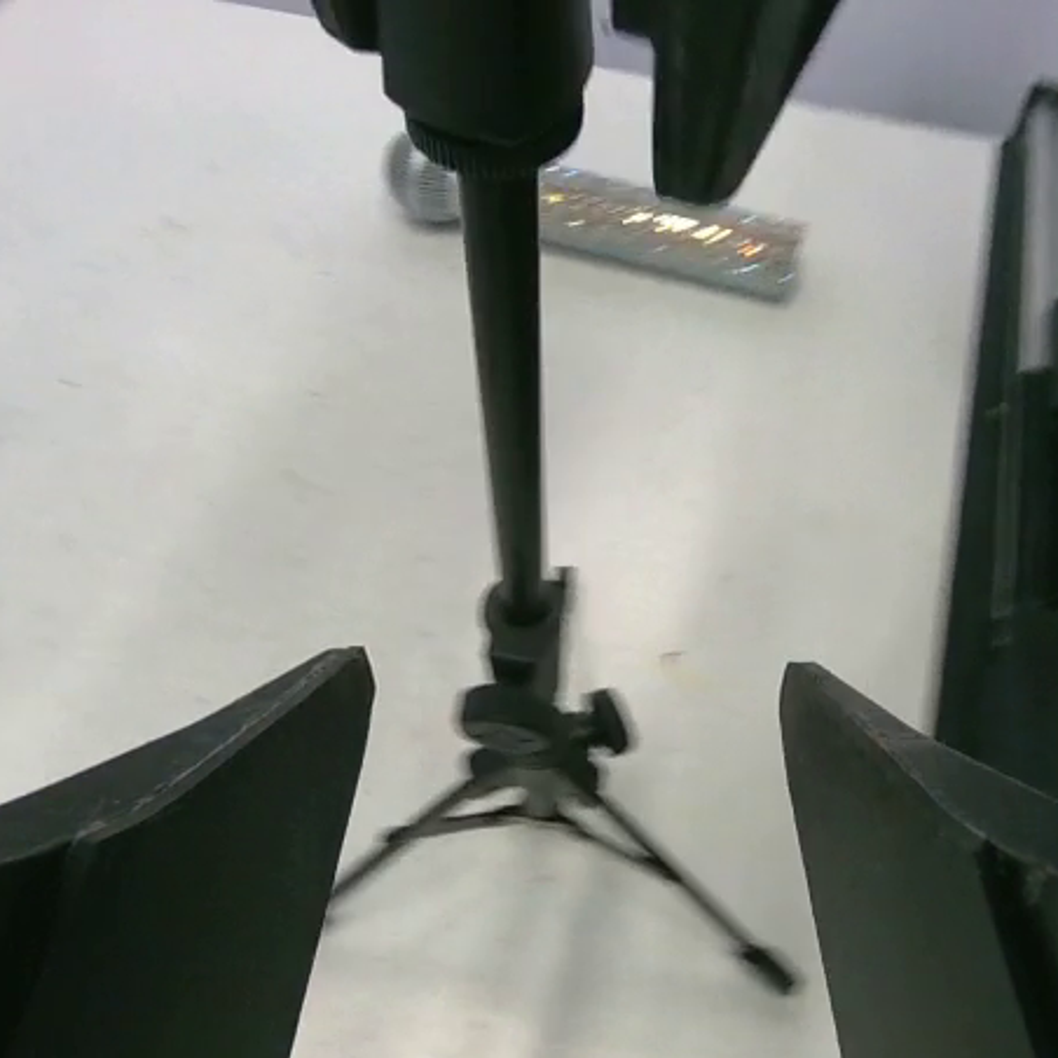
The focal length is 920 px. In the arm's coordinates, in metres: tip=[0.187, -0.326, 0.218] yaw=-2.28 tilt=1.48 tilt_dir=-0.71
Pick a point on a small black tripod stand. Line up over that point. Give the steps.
Small black tripod stand: pixel (495, 115)
Where the gripper would land: (585, 954)
Offset right in the image ~ -0.006 m
Offset up in the image ~ 0.024 m
Image right, in the arm's axes = (cos(yaw), sin(yaw)) = (cos(-2.28), sin(-2.28)) = (-0.651, -0.759)
Image up, in the arm's axes = (-sin(yaw), cos(yaw)) = (0.759, -0.651)
Move = offset right * image right + offset up * image up = -0.006 * (-0.651, -0.759) + 0.024 * (0.759, -0.651) = (0.022, -0.011) m
Target = tip + move = (0.187, -0.326) + (0.022, -0.011) = (0.209, -0.337) m
Length of the move = sqrt(0.022**2 + (-0.011)**2) = 0.025 m
Lined up before moving (within 0.02 m)? 0.025 >= 0.02, so no
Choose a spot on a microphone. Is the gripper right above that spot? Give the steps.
Microphone: pixel (609, 221)
Where the gripper would land: (585, 954)
Offset right in the image ~ 0.006 m
Offset up in the image ~ 0.360 m
Image right, in the arm's axes = (cos(yaw), sin(yaw)) = (cos(-2.28), sin(-2.28)) = (-0.651, -0.759)
Image up, in the arm's axes = (-sin(yaw), cos(yaw)) = (0.759, -0.651)
Move = offset right * image right + offset up * image up = 0.006 * (-0.651, -0.759) + 0.360 * (0.759, -0.651) = (0.269, -0.239) m
Target = tip + move = (0.187, -0.326) + (0.269, -0.239) = (0.456, -0.565) m
Length of the move = sqrt(0.269**2 + (-0.239)**2) = 0.360 m
Lined up (within 0.02 m)? 0.360 >= 0.02, so no
